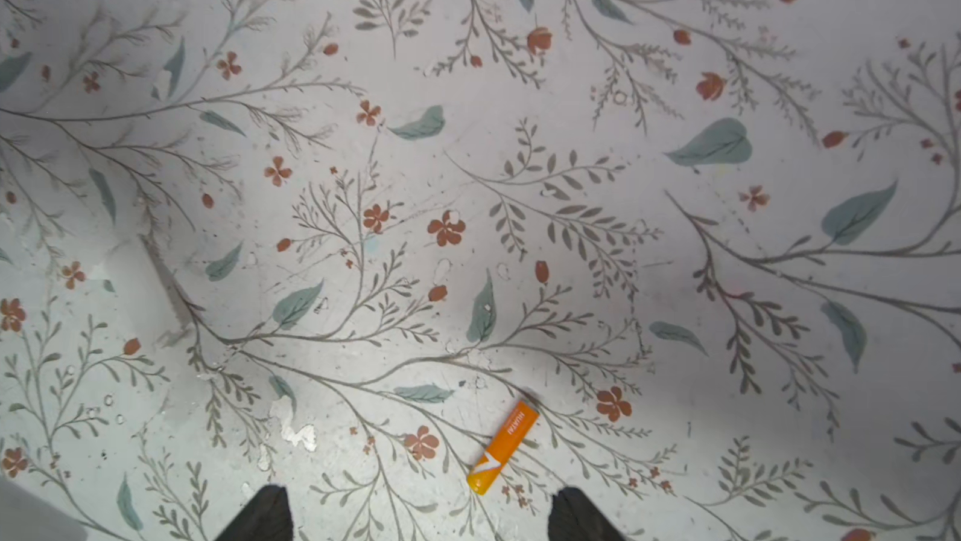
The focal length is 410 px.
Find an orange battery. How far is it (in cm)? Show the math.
Position in the image: (512, 431)
Endpoints: (473, 489), (530, 407)
Apparent size = √((530 − 473)² + (489 − 407)²) = 100 px
Physical size ≈ 4.3 cm
Distance = focal length × physical size / apparent size = 410 × 4.3 / 100 = 17.6 cm
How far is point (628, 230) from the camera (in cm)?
18.2
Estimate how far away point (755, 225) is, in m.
0.17
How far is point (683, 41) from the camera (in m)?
0.18
